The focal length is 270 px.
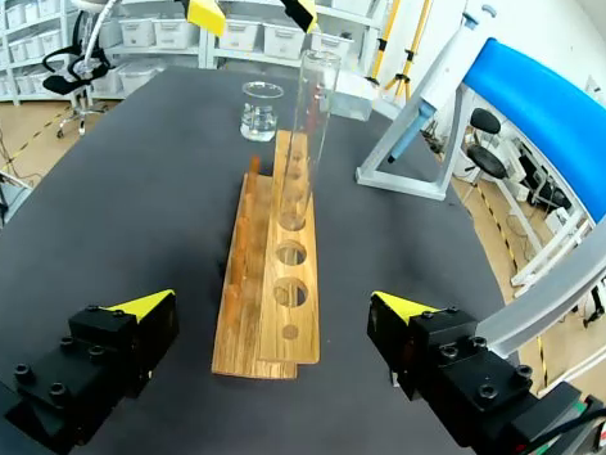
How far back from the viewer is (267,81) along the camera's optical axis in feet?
2.047

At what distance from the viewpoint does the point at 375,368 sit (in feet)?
0.732

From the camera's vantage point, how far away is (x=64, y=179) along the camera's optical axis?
274mm

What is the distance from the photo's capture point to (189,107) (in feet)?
1.507

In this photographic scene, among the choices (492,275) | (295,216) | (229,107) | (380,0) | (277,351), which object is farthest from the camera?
(380,0)

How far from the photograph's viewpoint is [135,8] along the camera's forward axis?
4.628 feet

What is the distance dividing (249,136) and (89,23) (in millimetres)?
1927

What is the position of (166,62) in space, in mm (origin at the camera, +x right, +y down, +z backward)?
(-1085, -1320, -1684)

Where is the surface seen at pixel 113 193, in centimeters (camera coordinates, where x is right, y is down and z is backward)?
(-24.1, -3.9, -28.4)

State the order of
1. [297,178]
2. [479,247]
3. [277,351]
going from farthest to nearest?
[479,247]
[297,178]
[277,351]

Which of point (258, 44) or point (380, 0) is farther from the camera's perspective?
point (258, 44)

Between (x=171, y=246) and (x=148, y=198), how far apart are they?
0.082 meters

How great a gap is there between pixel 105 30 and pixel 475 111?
8.897ft

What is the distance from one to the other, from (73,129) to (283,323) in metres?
2.338

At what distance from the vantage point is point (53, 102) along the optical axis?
5.463 feet

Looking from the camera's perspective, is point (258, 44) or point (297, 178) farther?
point (258, 44)

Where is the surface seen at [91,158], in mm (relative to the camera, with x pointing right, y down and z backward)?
(-321, -98, -312)

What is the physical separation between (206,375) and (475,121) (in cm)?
187.5

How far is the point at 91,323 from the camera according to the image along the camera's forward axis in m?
0.056

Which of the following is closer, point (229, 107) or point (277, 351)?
point (277, 351)

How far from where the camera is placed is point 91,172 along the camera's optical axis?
29.5 centimetres

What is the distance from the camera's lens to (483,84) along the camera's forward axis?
0.198 m

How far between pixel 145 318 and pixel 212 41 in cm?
196.7
